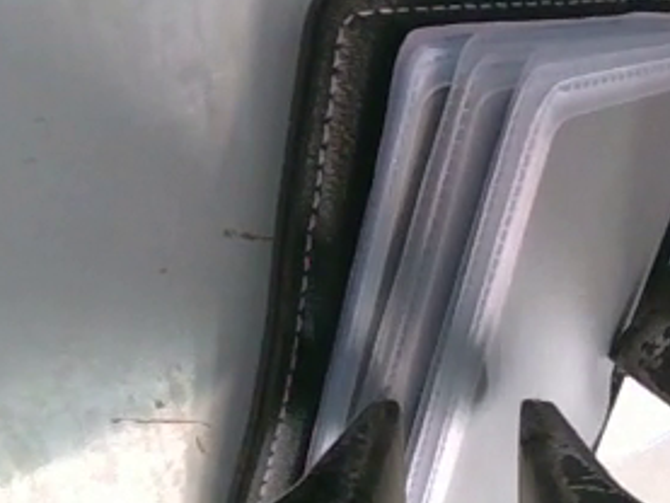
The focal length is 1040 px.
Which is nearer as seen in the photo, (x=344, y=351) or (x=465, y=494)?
(x=344, y=351)

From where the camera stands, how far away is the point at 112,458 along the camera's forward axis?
13.9 cm

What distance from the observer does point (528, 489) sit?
0.398 feet

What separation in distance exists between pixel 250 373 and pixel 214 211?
2.9 centimetres

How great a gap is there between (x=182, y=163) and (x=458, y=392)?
50 millimetres

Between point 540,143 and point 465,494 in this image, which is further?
point 465,494

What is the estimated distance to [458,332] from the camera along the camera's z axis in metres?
0.137

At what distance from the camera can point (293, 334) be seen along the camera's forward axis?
136mm

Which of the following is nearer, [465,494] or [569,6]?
[569,6]

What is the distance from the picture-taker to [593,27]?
141 millimetres

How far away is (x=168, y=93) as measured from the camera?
0.384 ft

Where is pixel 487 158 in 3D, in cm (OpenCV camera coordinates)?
(1.9, -1.1, 12.8)

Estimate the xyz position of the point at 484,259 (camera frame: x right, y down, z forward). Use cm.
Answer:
(1.9, 0.1, 13.2)

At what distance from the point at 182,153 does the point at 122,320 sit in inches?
0.87

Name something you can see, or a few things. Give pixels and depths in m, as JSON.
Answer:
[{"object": "pale grey credit card", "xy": [552, 322], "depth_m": 0.157}]

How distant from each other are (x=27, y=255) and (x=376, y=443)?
0.045 m

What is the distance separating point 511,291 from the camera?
141 mm

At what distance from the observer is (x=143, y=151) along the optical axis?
0.119m
